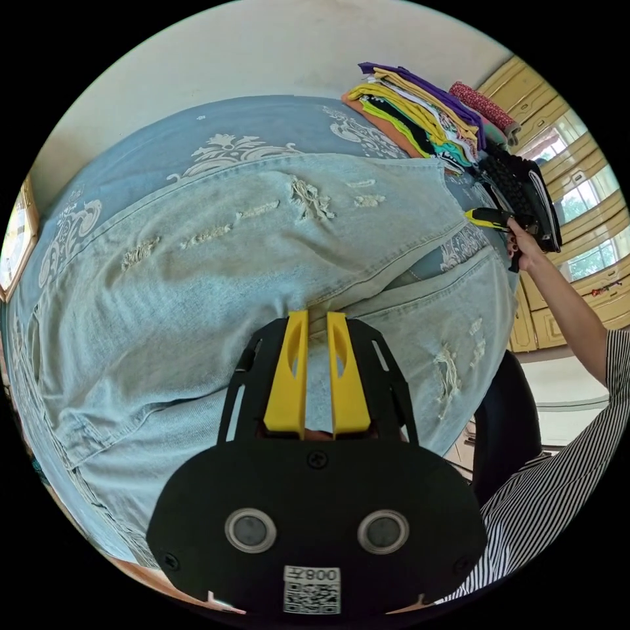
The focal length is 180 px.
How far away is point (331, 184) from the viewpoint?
257mm

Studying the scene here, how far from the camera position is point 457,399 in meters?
0.234

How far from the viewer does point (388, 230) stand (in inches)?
10.42

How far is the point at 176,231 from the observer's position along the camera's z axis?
179mm

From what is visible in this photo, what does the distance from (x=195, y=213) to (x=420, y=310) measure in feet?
1.134

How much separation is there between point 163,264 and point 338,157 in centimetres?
34.2

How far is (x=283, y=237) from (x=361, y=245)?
107 millimetres

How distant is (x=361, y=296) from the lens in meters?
0.210

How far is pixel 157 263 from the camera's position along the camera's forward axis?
0.527 feet

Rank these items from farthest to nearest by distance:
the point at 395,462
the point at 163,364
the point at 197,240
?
the point at 197,240 → the point at 163,364 → the point at 395,462

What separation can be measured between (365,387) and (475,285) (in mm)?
422

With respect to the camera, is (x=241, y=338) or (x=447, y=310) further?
(x=447, y=310)

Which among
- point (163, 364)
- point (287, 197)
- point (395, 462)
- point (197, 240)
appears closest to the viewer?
point (395, 462)

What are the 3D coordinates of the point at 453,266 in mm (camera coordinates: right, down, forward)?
(283, -113, 311)

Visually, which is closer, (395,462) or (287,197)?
(395,462)

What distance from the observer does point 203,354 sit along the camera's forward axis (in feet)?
0.527

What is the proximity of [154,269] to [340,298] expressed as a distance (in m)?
0.217

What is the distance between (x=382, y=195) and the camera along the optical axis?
28.3 cm

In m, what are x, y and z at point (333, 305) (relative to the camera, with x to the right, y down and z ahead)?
(0.018, -0.016, 0.194)

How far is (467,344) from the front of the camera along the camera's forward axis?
26.5 cm

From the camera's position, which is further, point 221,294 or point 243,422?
point 221,294

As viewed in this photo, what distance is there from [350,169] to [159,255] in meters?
0.338

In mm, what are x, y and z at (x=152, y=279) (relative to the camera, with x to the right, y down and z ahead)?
(-183, -46, 154)
